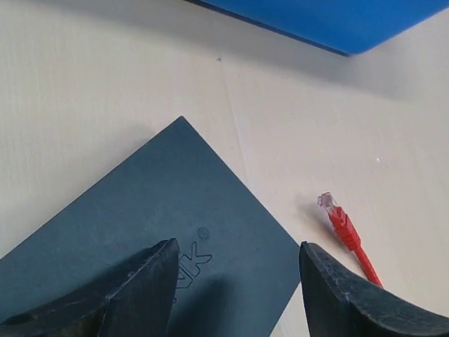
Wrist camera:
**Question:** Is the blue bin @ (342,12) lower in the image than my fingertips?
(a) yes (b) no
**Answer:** b

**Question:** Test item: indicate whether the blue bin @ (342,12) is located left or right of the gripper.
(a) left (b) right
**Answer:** b

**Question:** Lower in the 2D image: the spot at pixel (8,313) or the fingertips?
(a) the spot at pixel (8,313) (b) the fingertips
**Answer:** a

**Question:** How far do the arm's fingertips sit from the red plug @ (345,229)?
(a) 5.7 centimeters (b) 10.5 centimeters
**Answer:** b

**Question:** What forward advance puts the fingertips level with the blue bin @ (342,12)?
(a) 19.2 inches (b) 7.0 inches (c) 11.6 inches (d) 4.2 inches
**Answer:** b

